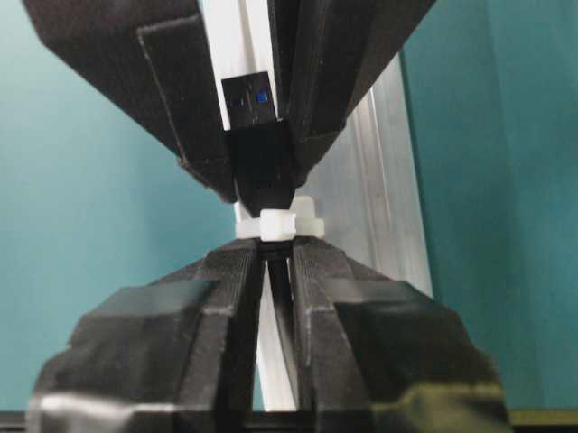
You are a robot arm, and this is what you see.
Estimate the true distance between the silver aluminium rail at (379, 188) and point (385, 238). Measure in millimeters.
17 millimeters
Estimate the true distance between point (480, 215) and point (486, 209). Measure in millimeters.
3 millimeters
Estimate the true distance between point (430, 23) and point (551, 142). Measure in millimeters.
65 millimeters
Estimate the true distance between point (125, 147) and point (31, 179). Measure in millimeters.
35 millimeters
